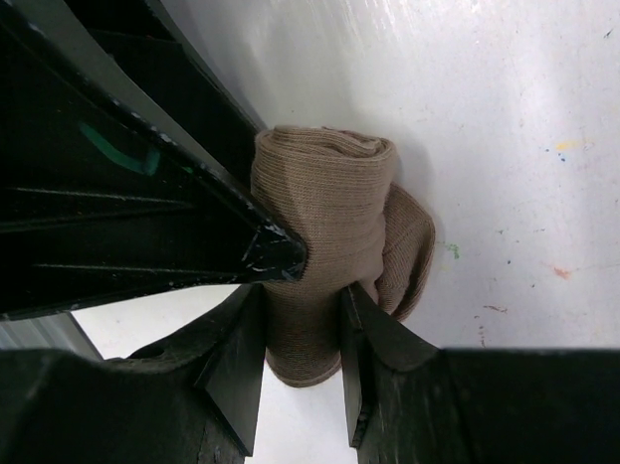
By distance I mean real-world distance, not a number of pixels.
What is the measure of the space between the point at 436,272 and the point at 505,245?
0.090 feet

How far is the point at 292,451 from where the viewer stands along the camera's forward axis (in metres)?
0.20

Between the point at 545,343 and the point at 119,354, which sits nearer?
the point at 545,343

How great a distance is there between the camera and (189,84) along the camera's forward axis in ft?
0.40

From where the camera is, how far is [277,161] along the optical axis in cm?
10.9

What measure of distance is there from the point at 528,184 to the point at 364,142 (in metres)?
0.06

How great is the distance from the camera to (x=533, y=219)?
0.446ft

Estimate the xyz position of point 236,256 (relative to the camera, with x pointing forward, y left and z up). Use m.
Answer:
(0.104, 0.019, -0.007)

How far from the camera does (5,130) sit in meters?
0.08

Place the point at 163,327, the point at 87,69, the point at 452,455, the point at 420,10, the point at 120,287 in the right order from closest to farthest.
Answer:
the point at 452,455 < the point at 87,69 < the point at 120,287 < the point at 420,10 < the point at 163,327

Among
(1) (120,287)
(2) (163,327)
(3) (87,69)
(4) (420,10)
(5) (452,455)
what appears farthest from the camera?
(2) (163,327)

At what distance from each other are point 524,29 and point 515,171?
0.04m

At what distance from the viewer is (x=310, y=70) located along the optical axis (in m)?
0.14

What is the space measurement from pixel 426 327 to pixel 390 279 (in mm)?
34

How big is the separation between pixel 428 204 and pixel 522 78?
1.98 inches

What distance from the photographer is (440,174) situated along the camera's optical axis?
139 mm

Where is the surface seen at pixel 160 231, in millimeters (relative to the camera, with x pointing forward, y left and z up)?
(96, 36, 0)

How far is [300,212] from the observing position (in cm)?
11.1

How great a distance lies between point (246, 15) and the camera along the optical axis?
134mm

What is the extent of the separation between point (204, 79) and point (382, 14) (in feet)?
0.20

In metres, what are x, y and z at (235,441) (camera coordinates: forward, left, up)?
(0.056, 0.011, -0.030)

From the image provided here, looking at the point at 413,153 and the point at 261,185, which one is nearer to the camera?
the point at 261,185

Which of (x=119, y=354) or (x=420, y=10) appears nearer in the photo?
(x=420, y=10)
